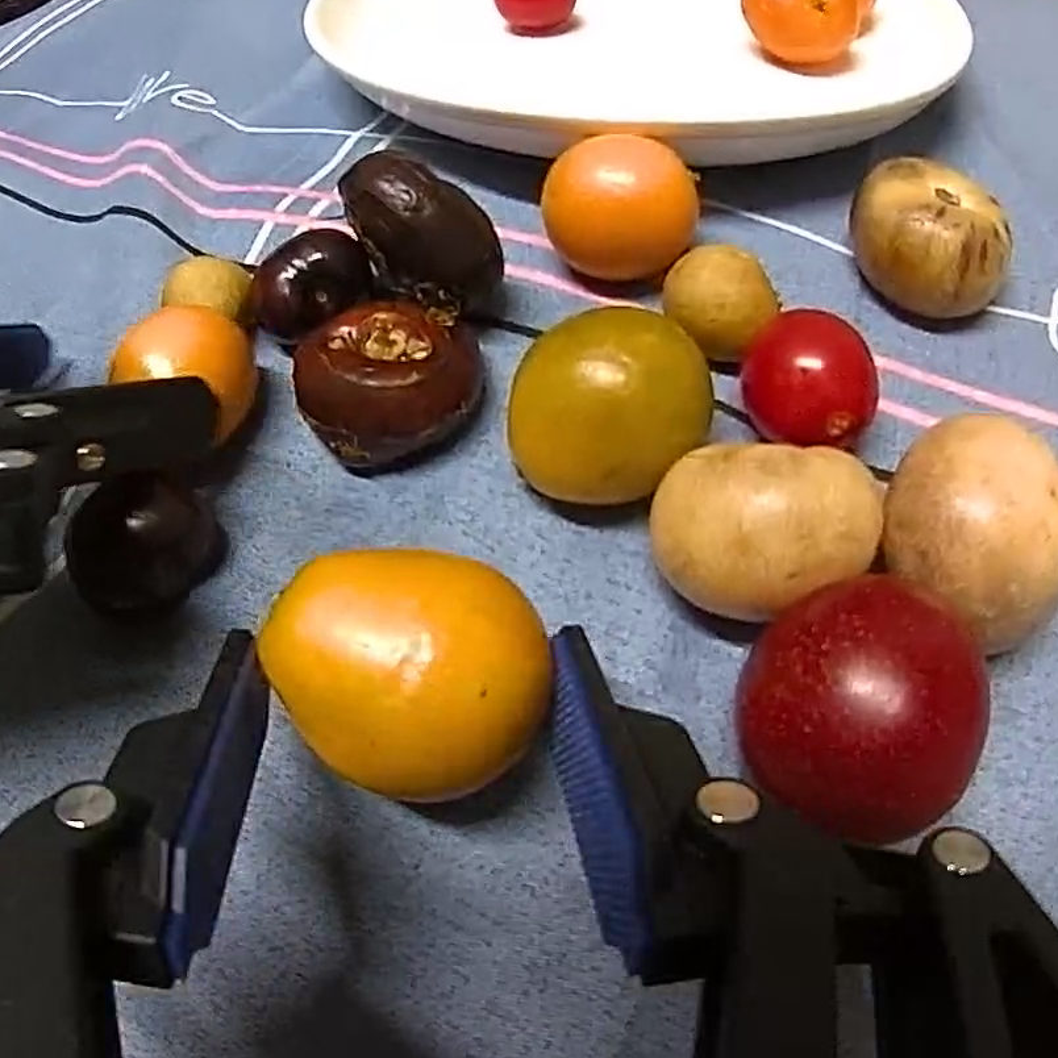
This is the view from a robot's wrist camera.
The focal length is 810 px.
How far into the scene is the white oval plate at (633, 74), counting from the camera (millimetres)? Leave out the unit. 261
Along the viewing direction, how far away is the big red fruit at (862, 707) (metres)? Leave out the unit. 0.095
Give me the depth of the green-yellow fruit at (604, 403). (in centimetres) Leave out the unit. 14.1
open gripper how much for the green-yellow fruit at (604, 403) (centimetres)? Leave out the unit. 3.9
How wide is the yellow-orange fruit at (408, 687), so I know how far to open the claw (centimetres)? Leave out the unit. 3.9
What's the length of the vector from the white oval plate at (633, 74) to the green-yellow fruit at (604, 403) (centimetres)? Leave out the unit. 18.0
